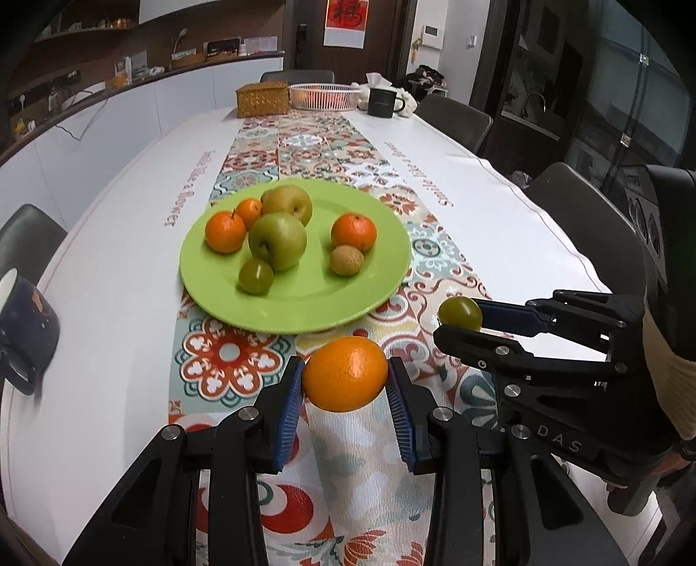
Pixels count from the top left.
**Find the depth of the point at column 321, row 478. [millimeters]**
Maybe 133 mm.

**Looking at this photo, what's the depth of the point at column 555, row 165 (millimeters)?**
387 mm.

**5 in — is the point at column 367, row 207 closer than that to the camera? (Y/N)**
N.

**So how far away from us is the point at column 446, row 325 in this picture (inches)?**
5.8 in, roughly.

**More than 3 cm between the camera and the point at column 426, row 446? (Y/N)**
Y.

